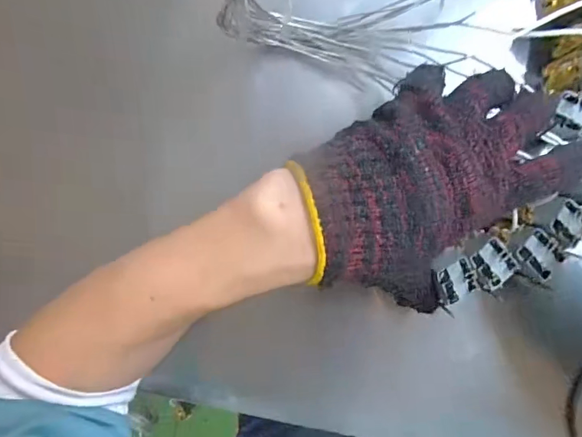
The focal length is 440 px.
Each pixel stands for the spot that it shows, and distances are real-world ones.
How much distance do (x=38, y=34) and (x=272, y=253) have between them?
86.5 cm

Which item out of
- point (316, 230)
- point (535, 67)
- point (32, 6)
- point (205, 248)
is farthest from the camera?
point (32, 6)

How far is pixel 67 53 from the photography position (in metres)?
0.887

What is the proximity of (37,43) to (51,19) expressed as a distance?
0.060 m

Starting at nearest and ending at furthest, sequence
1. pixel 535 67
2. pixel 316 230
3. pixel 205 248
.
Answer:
pixel 316 230
pixel 205 248
pixel 535 67

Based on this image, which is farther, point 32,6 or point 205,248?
point 32,6

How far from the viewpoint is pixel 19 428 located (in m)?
0.236

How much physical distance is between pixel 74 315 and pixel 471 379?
331mm

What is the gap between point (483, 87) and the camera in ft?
0.831

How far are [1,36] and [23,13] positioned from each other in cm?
6.9

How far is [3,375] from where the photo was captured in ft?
0.841

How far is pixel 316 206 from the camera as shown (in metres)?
0.201

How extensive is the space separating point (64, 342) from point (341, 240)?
169 millimetres

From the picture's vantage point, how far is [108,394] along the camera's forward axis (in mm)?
265

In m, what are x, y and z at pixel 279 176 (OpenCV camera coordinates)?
(-0.005, -0.020, 0.212)

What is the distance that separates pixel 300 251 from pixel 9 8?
0.853 metres

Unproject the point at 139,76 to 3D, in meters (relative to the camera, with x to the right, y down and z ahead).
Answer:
(-0.341, -0.321, 1.006)

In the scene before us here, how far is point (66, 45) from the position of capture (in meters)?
0.888

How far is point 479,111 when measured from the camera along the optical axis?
0.815ft

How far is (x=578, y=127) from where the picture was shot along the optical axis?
27.6 cm

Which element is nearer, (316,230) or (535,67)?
(316,230)

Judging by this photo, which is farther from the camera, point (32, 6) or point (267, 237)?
point (32, 6)

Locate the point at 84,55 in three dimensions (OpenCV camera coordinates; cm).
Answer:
(-42.8, -33.8, 92.4)
